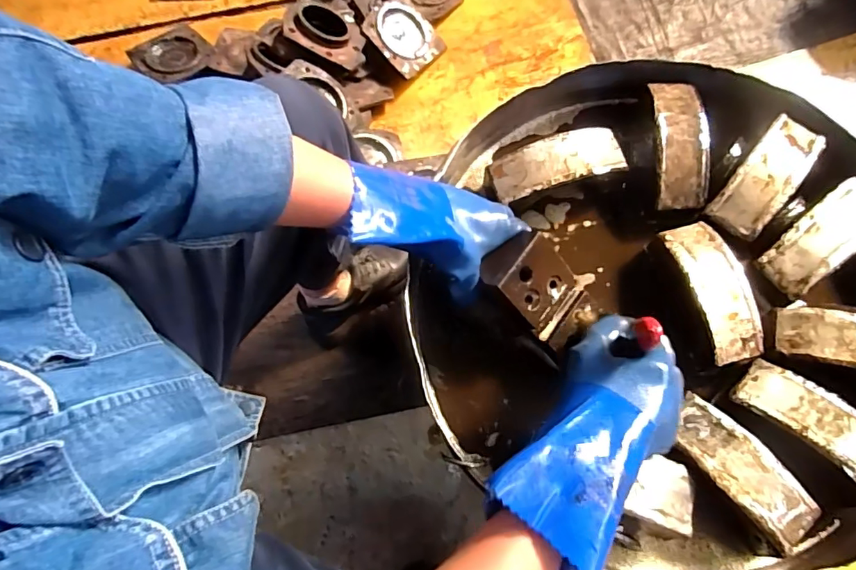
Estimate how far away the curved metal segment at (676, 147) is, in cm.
58.6
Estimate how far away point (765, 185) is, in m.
0.55
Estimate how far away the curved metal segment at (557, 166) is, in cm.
56.3
